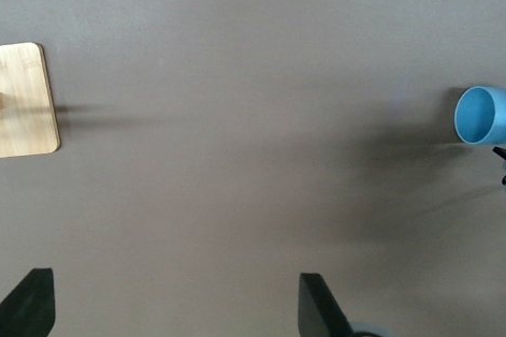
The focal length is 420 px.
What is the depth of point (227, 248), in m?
0.653
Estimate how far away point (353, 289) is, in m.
0.666
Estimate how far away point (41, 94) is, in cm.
59.3
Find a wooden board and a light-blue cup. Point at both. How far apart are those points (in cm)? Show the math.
Wooden board: at (12, 70), depth ≈ 58.6 cm
Light-blue cup: at (492, 115), depth ≈ 56.7 cm
Gap across the image ≈ 67.1 cm
Depth gap = 58.6 − 56.7 = 1.9 cm
Total distance = √(gap across the image² + depth gap²) = √(67.1² + 1.9²) = 67.1 cm
